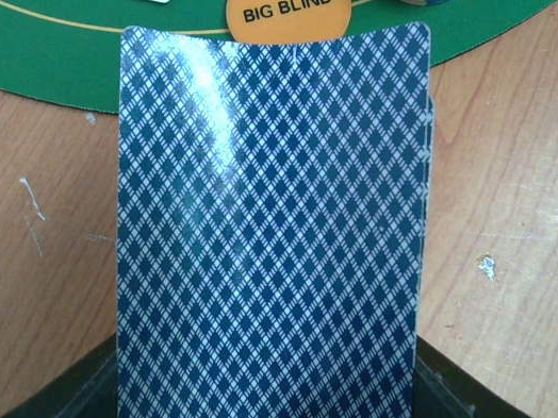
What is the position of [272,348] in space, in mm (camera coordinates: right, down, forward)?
(-1, 25, 77)

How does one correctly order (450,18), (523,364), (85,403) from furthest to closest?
(450,18) > (523,364) > (85,403)

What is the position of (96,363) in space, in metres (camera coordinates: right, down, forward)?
(-0.032, 0.027, 0.071)

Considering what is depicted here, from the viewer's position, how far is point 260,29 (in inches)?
6.23

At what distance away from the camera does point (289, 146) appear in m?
0.075

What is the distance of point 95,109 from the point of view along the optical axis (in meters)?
0.158

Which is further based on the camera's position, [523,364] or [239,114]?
[523,364]

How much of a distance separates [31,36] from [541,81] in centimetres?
20.3

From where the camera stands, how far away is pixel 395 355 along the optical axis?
7.5cm

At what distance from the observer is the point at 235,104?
2.92 inches

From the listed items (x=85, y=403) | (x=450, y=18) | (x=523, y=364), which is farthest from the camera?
(x=450, y=18)

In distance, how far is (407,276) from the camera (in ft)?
0.245

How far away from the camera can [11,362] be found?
0.462ft

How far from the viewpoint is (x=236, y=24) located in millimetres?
159

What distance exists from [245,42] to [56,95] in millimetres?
78

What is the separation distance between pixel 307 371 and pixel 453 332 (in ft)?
0.270

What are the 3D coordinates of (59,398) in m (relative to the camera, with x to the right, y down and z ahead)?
(-0.032, 0.028, 0.060)

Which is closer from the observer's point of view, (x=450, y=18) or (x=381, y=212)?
(x=381, y=212)

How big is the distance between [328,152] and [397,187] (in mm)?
14

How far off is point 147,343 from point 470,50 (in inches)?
6.07

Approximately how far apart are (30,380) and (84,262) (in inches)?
1.71

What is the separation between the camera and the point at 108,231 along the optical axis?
0.491 feet

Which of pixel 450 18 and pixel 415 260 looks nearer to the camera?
pixel 415 260
